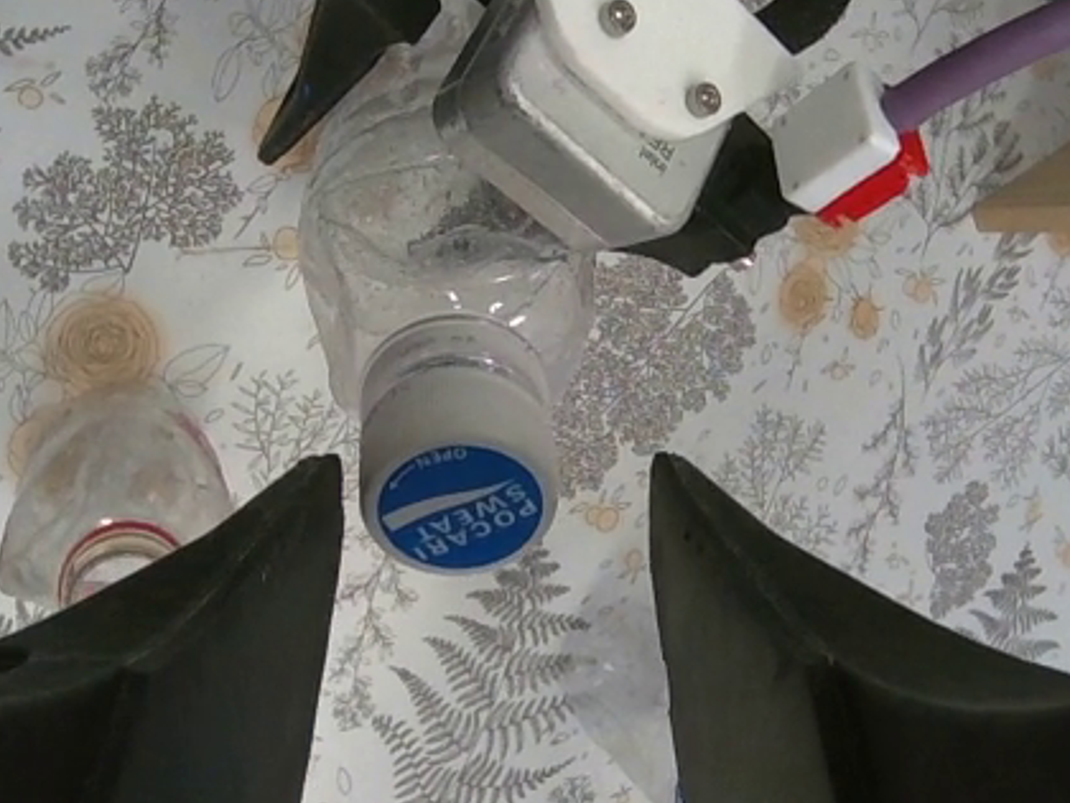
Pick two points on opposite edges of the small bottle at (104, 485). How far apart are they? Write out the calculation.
True span: about 5.8 cm
Edges: (4, 539), (202, 433)
Apparent span = sqrt((202 - 4)^2 + (539 - 433)^2) = 225 px
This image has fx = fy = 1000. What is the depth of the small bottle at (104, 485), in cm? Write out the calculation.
Distance = focal length * true span / apparent span = 1000 * 5.8 / 225 = 25.8 cm
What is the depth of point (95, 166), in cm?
35.6
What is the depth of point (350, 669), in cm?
41.1
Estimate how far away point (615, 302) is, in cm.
43.9
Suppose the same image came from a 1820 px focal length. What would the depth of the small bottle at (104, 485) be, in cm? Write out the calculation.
Distance = focal length * true span / apparent span = 1820 * 5.8 / 225 = 46.9 cm
